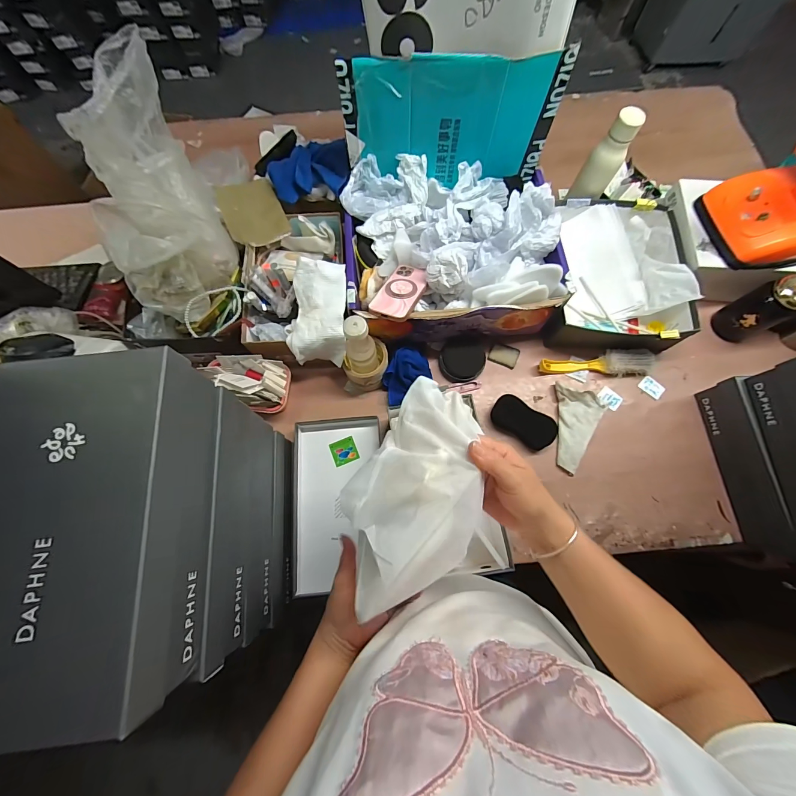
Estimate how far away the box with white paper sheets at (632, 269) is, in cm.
72.5
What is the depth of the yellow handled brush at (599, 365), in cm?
69.8
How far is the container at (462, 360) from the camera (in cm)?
70.5
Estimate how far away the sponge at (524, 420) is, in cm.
66.6
